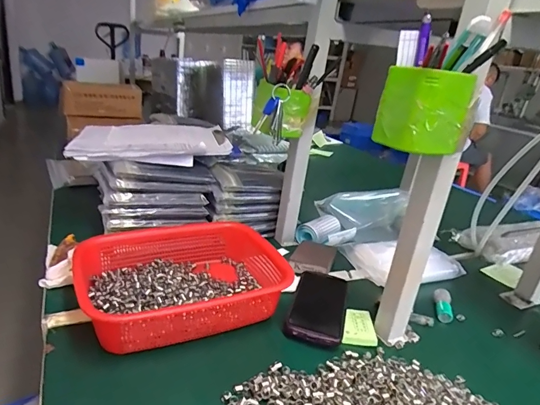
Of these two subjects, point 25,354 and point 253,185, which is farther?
point 25,354

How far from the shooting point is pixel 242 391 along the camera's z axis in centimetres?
43.2

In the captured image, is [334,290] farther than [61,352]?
Yes

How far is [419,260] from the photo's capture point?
0.522 m

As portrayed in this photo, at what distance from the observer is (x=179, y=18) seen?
1.579 metres

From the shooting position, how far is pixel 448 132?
42.3 centimetres

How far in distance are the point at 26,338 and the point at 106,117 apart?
112.7cm

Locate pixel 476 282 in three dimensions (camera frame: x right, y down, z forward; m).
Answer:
(0.400, 0.156, 0.786)

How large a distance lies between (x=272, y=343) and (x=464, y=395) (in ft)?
0.772

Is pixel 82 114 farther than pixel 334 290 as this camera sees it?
Yes

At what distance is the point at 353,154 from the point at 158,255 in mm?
1325

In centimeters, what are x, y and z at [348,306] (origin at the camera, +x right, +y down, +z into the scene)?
(12.0, 16.1, 60.7)

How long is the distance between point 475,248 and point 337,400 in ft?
1.963

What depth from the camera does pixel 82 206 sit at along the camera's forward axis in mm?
1028

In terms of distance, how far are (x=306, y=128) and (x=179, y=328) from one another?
42.0 centimetres

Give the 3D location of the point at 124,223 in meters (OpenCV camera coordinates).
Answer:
(-0.263, 0.037, 0.677)

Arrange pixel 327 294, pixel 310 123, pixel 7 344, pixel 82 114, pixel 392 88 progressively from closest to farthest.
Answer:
pixel 392 88, pixel 327 294, pixel 310 123, pixel 82 114, pixel 7 344

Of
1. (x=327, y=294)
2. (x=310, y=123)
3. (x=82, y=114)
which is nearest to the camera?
(x=327, y=294)

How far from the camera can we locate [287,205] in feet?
2.582

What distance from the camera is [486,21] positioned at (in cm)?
37.0

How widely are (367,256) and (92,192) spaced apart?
2.433ft

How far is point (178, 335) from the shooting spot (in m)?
0.477

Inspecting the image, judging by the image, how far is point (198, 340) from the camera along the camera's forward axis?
501 mm
